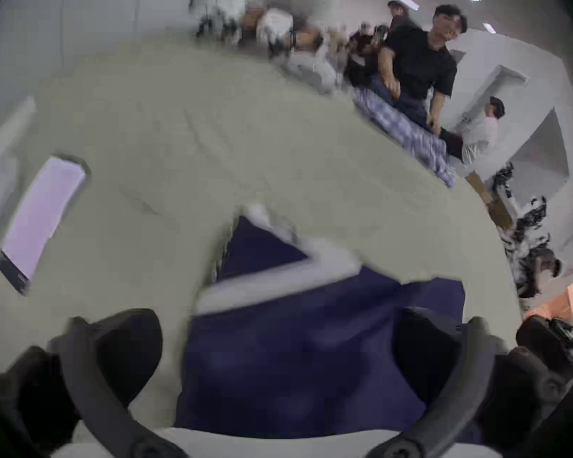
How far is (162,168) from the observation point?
0.191 metres

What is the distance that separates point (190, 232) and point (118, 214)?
78 millimetres

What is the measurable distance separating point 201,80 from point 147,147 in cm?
21.0

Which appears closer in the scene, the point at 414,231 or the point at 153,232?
the point at 153,232

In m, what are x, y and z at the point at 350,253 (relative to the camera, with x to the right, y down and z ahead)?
(0.074, 0.028, 0.228)

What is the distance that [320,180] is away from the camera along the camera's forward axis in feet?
0.922

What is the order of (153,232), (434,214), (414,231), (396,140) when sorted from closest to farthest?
(153,232) < (414,231) < (434,214) < (396,140)

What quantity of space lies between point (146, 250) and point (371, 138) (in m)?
0.513

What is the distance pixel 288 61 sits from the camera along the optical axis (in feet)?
1.528

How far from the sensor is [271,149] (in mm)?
271

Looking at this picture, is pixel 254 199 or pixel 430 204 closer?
pixel 254 199

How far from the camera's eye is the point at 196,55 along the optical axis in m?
0.342

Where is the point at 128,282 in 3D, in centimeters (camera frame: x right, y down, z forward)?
(-13.5, 4.9, 13.6)

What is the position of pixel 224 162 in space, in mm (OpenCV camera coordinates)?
(-74, -79, 228)

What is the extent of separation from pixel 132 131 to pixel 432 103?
55.75 inches

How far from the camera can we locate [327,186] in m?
0.281

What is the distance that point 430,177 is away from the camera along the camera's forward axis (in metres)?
0.521

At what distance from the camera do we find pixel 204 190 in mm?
203

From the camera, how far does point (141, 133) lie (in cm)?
19.7

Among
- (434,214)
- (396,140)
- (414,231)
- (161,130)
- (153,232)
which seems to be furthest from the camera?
(396,140)

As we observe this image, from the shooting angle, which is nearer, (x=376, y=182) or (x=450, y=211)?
(x=376, y=182)

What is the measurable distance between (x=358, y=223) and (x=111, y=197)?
0.302 m

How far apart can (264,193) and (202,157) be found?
88 mm
